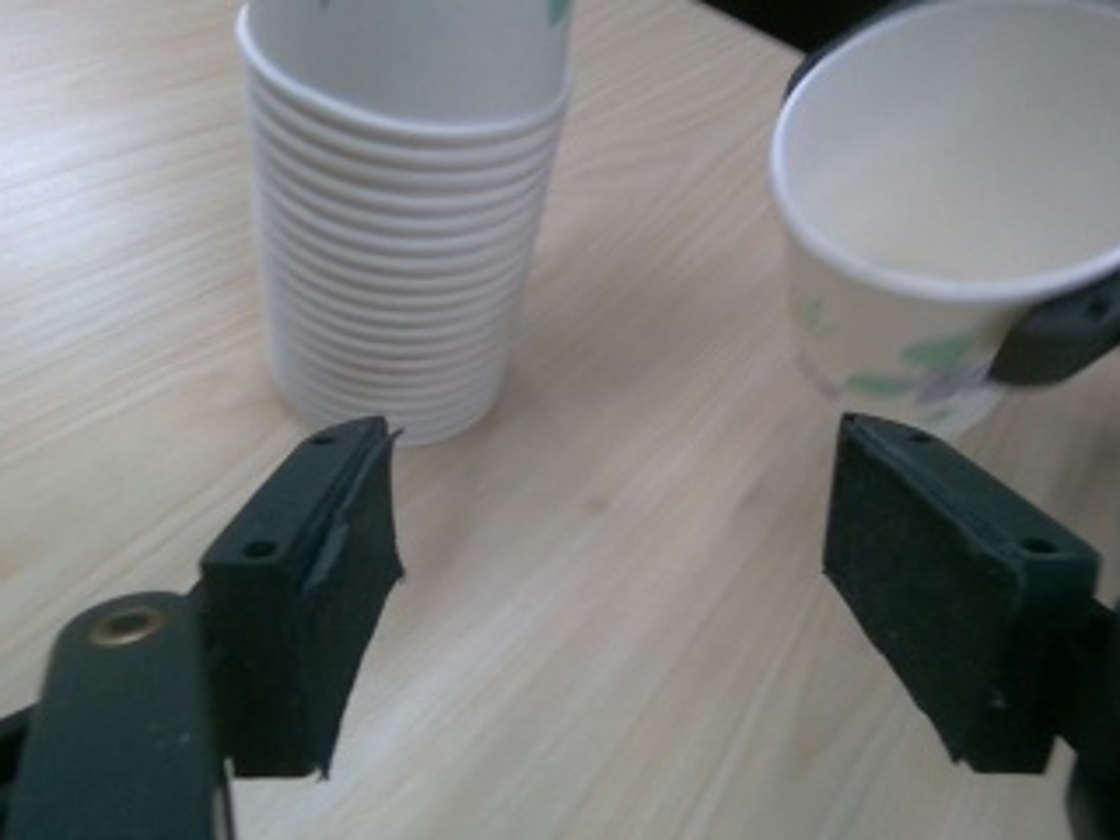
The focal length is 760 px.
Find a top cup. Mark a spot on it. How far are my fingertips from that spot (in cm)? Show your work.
Where the fingertips would meet: at (604, 471), depth: about 11.4 cm
Top cup: at (411, 61), depth: about 13.9 cm
Forward = object depth - fingertip depth = 13.9 - 11.4 = 2.5 cm
Right of the fingertips: about -3.3 cm
Down from the fingertips: about -7.3 cm
Distance = sqrt(forward^2 + right^2 + down^2) = sqrt(2.5^2 + (-3.3)^2 + (-7.3)^2) = 8.4 cm
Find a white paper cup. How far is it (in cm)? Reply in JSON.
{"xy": [1006, 145], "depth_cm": 15.9}
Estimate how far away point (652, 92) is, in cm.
40.9
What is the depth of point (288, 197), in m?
0.17
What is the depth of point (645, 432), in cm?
24.5
